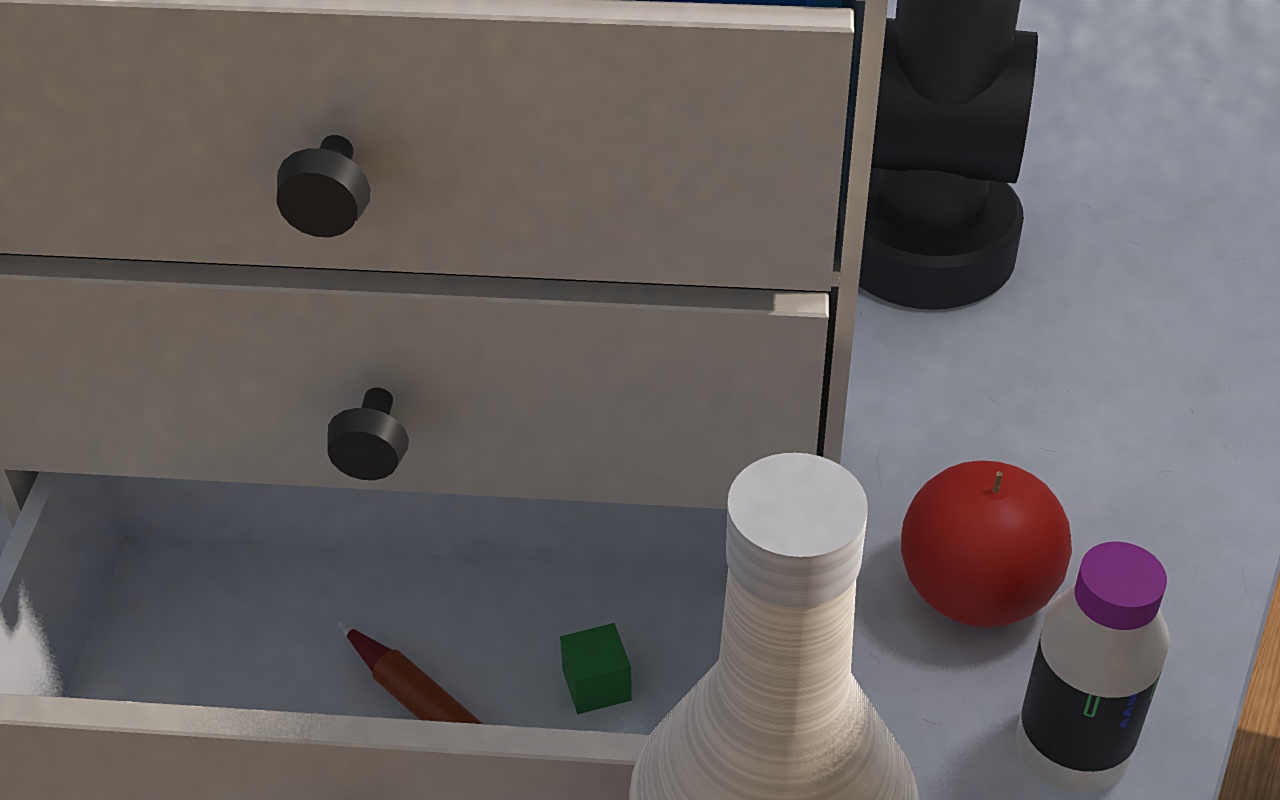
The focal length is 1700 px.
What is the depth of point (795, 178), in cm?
50.7
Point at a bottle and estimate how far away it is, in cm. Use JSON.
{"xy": [1095, 670], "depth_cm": 60.8}
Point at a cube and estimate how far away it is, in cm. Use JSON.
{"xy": [596, 668], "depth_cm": 66.4}
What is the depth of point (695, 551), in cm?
72.1
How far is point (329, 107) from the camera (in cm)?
50.3
